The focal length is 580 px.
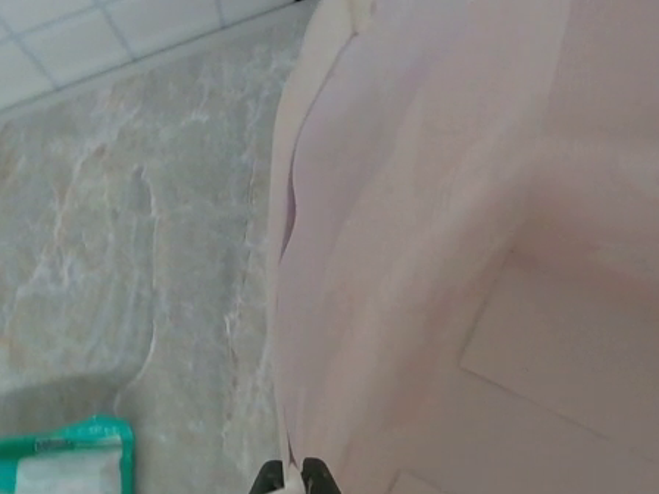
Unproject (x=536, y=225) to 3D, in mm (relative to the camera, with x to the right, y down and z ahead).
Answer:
(101, -10, 294)

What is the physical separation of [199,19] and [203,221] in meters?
0.150

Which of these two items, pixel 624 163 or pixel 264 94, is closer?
pixel 624 163

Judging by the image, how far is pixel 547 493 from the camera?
11.43 inches

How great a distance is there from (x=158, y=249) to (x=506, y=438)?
0.228m

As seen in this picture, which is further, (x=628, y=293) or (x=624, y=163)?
(x=628, y=293)

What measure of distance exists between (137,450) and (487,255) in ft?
0.735

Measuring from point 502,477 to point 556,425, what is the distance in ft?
0.126

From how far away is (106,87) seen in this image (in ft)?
1.282

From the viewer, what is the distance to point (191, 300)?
13.51 inches

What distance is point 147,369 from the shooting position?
33.3 centimetres

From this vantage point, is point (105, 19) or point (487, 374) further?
point (105, 19)

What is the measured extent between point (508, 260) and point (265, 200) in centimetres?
14.5

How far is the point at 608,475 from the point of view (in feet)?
0.953

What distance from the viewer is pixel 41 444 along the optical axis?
11.75 inches

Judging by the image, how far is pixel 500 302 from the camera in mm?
315

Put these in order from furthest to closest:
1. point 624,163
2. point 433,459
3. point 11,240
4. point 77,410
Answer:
1. point 11,240
2. point 77,410
3. point 433,459
4. point 624,163

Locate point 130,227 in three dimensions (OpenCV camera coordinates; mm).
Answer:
(-127, -13, 359)

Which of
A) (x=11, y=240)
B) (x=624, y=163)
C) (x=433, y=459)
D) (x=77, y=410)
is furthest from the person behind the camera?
(x=11, y=240)

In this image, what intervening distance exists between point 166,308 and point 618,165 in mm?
247

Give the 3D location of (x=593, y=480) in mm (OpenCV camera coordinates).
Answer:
(131, 117, 291)

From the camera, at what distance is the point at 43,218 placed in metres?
0.366

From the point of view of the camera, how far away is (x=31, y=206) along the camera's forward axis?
1.212ft
